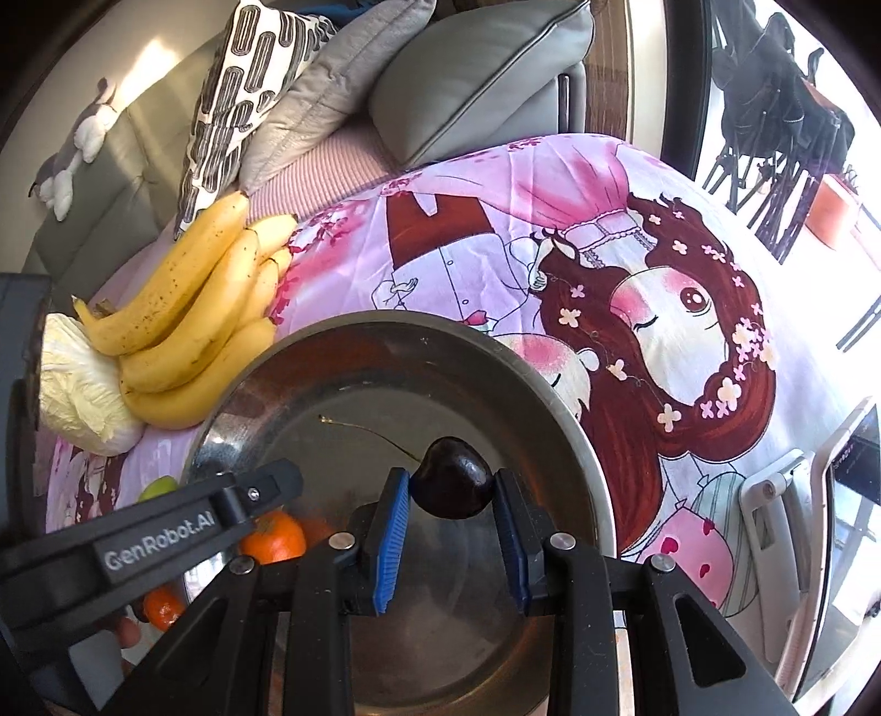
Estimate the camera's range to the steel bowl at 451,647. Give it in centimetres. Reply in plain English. It's 12.1 centimetres away.
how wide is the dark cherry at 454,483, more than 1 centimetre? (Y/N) Y
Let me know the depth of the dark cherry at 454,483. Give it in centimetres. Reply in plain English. It's roughly 10.9 centimetres from the lens.
